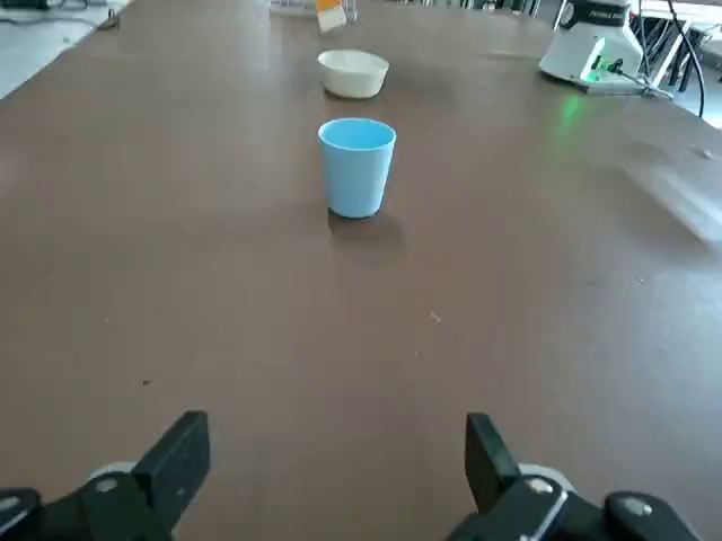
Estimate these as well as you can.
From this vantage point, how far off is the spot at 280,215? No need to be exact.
about 46 cm

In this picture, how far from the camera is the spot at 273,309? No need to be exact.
about 36 cm

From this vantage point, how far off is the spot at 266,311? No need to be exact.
about 36 cm

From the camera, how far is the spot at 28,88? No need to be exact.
about 63 cm

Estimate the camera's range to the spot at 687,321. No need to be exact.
about 40 cm

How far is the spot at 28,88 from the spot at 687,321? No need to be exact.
about 87 cm

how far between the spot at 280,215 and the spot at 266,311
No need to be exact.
about 14 cm

